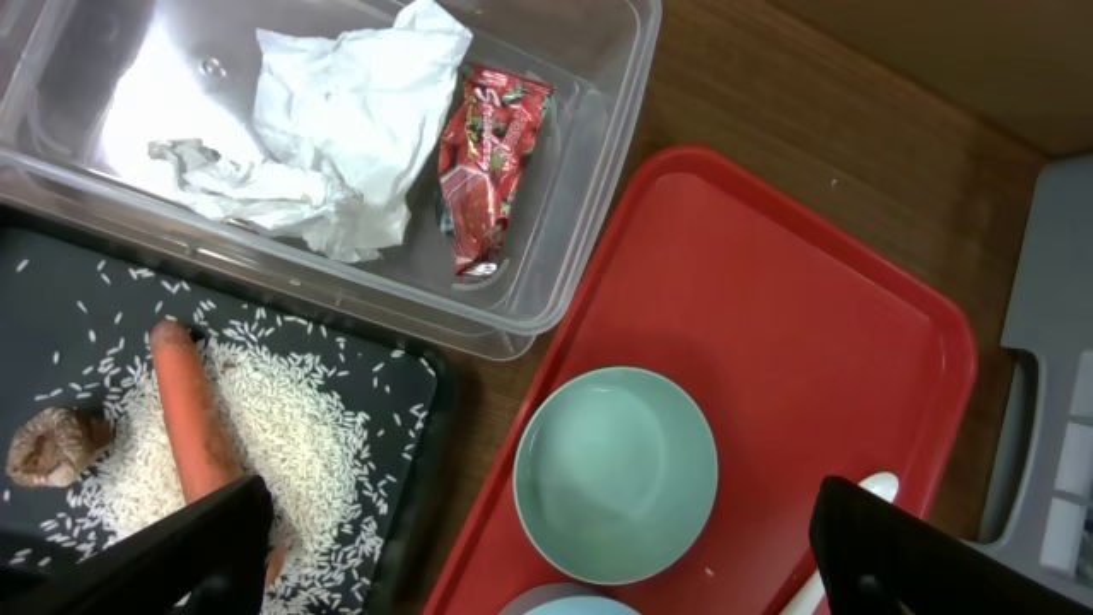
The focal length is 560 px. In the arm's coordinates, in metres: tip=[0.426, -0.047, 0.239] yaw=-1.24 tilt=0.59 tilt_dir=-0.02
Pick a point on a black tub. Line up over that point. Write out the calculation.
Black tub: at (410, 426)
Going straight down, the gripper lands at: (453, 400)
Error right in the picture ≈ -0.024 m
Error up in the picture ≈ -0.015 m
Picture right, in the arm's axes = (cos(yaw), sin(yaw)) = (cos(-1.24), sin(-1.24)) = (0.325, -0.946)
Picture up, in the arm's axes = (-sin(yaw), cos(yaw)) = (0.946, 0.325)
Move = error right × picture right + error up × picture up = -0.024 × (0.325, -0.946) + (-0.015) × (0.946, 0.325) = (-0.022, 0.018) m
Target = tip + move = (0.426, -0.047) + (-0.022, 0.018) = (0.404, -0.029) m
Distance to move = √((-0.022)² + 0.018²) = 0.028 m
Lined up to begin with (within 0.02 m)? 0.028 ≥ 0.02, so no
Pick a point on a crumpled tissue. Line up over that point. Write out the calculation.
Crumpled tissue: at (342, 118)
Going straight down, the gripper lands at: (453, 400)
Error right in the picture ≈ -0.065 m
Error up in the picture ≈ 0.156 m
Picture right, in the arm's axes = (cos(yaw), sin(yaw)) = (cos(-1.24), sin(-1.24)) = (0.325, -0.946)
Picture up, in the arm's axes = (-sin(yaw), cos(yaw)) = (0.946, 0.325)
Move = error right × picture right + error up × picture up = -0.065 × (0.325, -0.946) + 0.156 × (0.946, 0.325) = (0.126, 0.112) m
Target = tip + move = (0.426, -0.047) + (0.126, 0.112) = (0.552, 0.065) m
Distance to move = √(0.126² + 0.112²) = 0.169 m
Lined up to begin with (within 0.02 m)? 0.169 ≥ 0.02, so no
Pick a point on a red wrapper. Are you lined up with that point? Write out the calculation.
Red wrapper: at (487, 163)
Going straight down, the gripper lands at: (453, 400)
Error right in the picture ≈ 0.015 m
Error up in the picture ≈ 0.139 m
Picture right, in the arm's axes = (cos(yaw), sin(yaw)) = (cos(-1.24), sin(-1.24)) = (0.325, -0.946)
Picture up, in the arm's axes = (-sin(yaw), cos(yaw)) = (0.946, 0.325)
Move = error right × picture right + error up × picture up = 0.015 × (0.325, -0.946) + 0.139 × (0.946, 0.325) = (0.136, 0.031) m
Target = tip + move = (0.426, -0.047) + (0.136, 0.031) = (0.562, -0.016) m
Distance to move = √(0.136² + 0.031²) = 0.139 m
Lined up (within 0.02 m)? 0.139 ≥ 0.02, so no
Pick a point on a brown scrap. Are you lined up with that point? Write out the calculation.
Brown scrap: at (48, 448)
Going straight down, the gripper lands at: (453, 400)
Error right in the picture ≈ -0.194 m
Error up in the picture ≈ -0.020 m
Picture right, in the arm's axes = (cos(yaw), sin(yaw)) = (cos(-1.24), sin(-1.24)) = (0.325, -0.946)
Picture up, in the arm's axes = (-sin(yaw), cos(yaw)) = (0.946, 0.325)
Move = error right × picture right + error up × picture up = -0.194 × (0.325, -0.946) + (-0.020) × (0.946, 0.325) = (-0.082, 0.177) m
Target = tip + move = (0.426, -0.047) + (-0.082, 0.177) = (0.344, 0.130) m
Distance to move = √((-0.082)² + 0.177²) = 0.195 m
Lined up (within 0.02 m)? 0.195 ≥ 0.02, so no
